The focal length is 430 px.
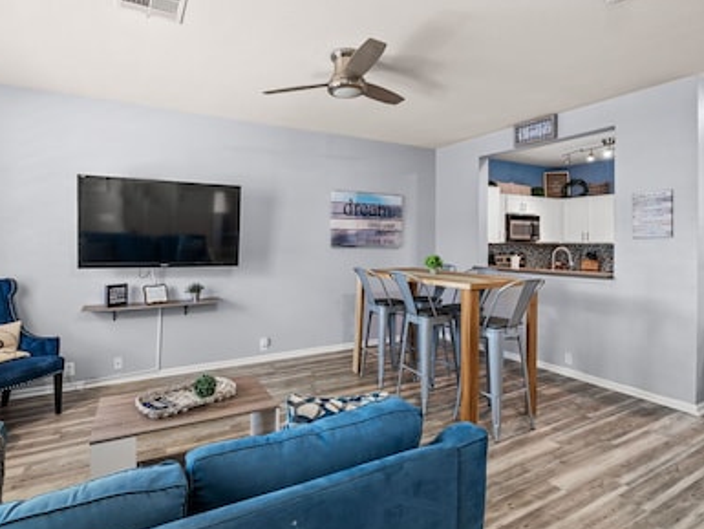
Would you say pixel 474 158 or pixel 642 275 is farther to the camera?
pixel 474 158

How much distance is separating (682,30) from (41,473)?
15.2 feet

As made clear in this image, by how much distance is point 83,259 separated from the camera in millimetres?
3724

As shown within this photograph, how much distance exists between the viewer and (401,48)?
2.84 meters

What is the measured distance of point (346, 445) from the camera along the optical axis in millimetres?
1224

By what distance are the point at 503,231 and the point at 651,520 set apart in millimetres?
4583

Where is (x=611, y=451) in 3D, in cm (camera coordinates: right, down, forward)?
(168, 119, 285)

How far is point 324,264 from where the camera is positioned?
5154 millimetres

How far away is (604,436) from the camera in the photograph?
3.05m

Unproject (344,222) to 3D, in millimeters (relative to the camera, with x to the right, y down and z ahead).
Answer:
(-91, -532, 5228)

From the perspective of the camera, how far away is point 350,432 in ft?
4.12

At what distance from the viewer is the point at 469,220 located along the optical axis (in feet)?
17.8

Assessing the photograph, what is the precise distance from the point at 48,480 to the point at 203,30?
2783mm

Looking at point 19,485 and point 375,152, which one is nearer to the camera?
point 19,485

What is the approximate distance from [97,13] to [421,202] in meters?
4.20

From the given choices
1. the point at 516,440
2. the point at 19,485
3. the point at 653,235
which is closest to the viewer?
the point at 19,485

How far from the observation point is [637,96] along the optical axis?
364 centimetres

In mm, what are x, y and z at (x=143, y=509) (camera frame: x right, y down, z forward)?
(-435, 507, 933)

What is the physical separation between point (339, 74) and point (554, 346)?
3.50 m

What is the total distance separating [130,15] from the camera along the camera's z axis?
96.6 inches

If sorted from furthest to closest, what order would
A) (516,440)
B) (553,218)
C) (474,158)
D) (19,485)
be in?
(553,218)
(474,158)
(516,440)
(19,485)

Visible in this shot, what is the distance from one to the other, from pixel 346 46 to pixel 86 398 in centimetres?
353

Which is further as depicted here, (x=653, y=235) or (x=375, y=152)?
(x=375, y=152)
